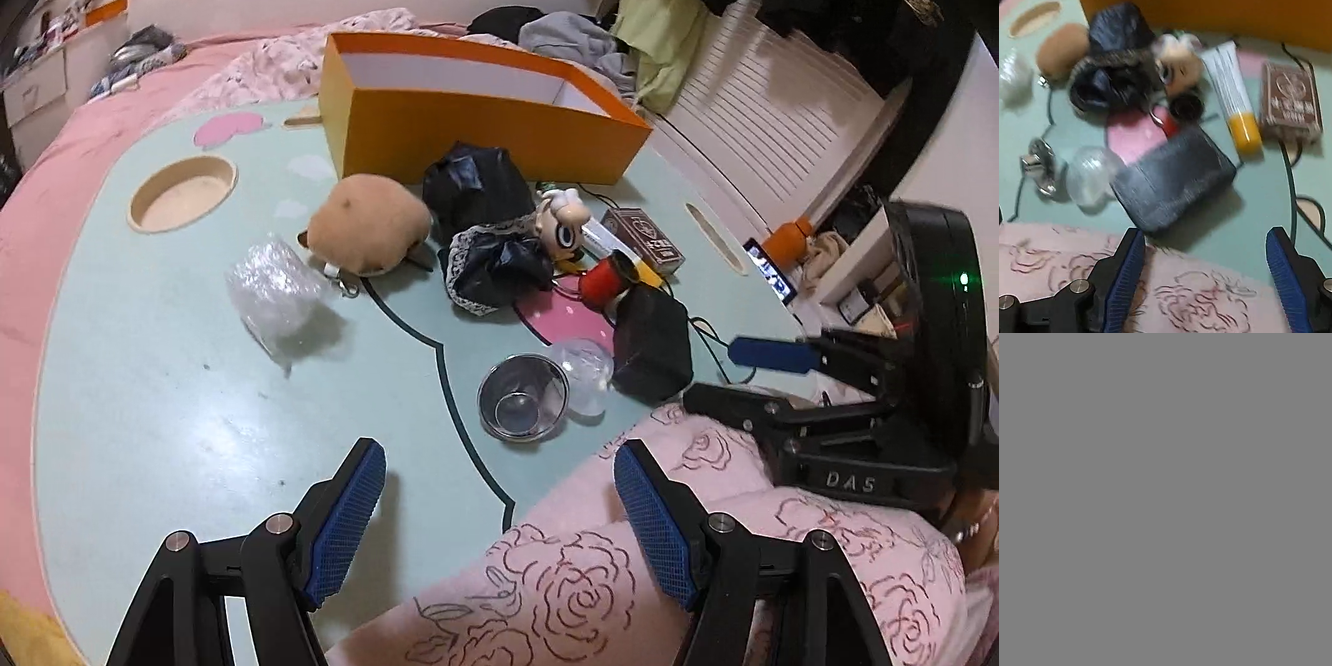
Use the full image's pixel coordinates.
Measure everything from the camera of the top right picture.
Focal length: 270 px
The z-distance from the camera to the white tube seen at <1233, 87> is 0.170m.
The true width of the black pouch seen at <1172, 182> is 0.038m.
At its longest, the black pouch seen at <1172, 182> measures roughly 0.057m.
